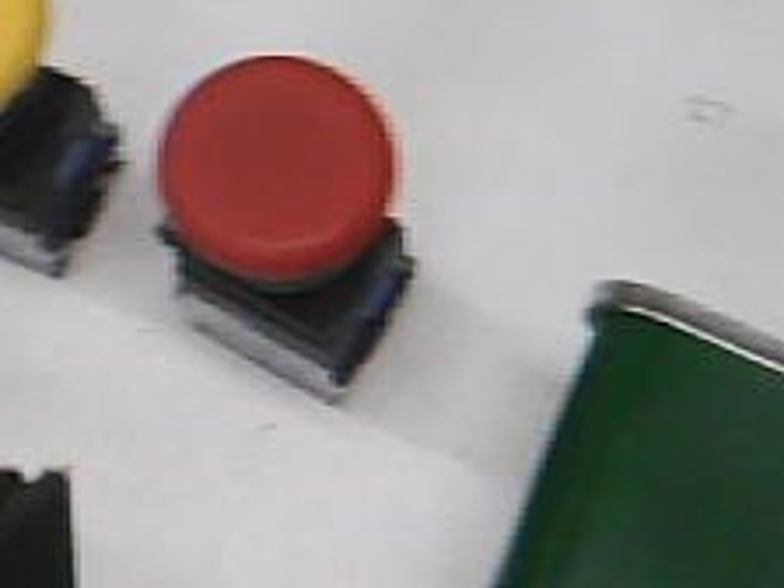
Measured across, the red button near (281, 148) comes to 3.6 cm.
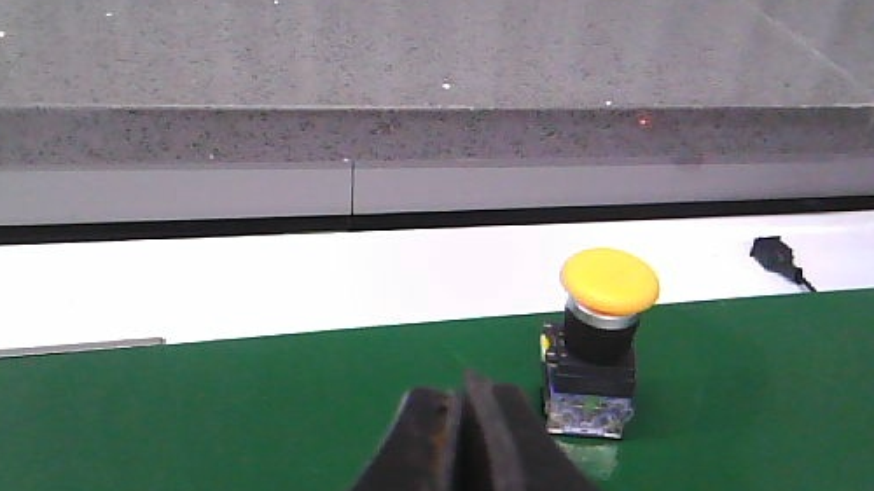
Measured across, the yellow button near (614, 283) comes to 3.6 cm.
